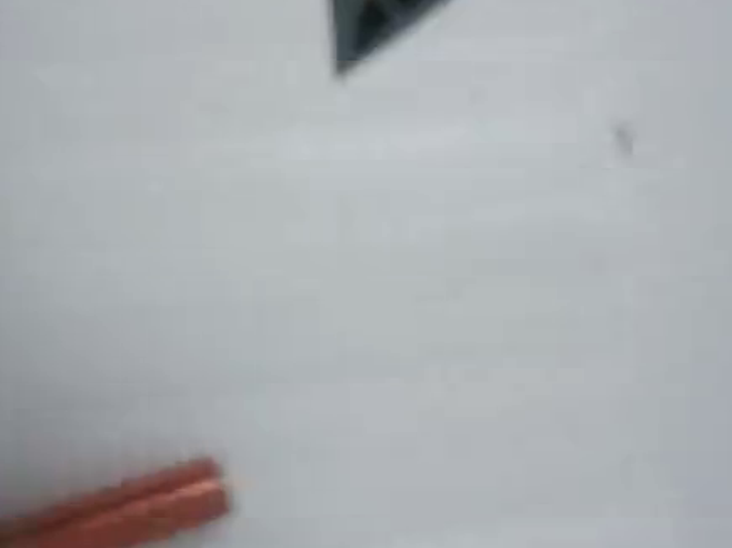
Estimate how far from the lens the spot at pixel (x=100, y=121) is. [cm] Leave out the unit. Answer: 22.5
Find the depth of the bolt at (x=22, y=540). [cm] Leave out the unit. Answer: 21.4
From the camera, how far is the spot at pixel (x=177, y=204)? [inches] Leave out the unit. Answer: 8.8
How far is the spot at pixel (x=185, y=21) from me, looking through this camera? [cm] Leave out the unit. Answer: 22.1
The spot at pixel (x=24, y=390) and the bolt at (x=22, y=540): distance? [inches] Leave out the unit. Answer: 1.7
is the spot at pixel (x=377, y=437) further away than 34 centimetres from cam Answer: no
